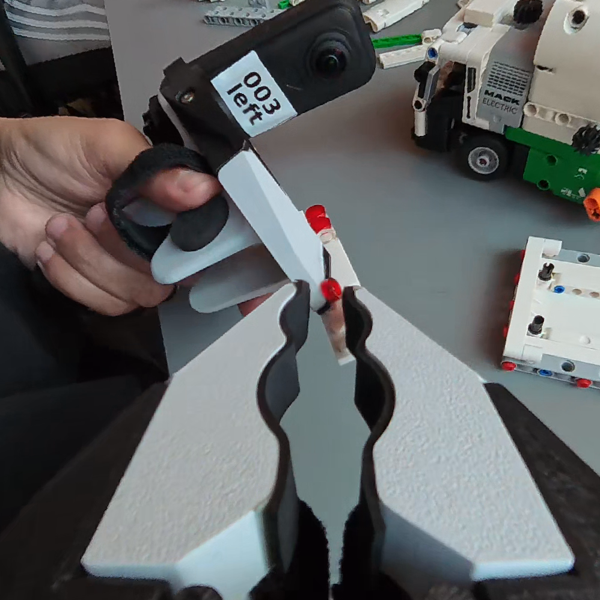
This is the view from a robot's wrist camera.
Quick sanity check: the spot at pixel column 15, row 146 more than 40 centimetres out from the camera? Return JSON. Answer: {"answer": false}
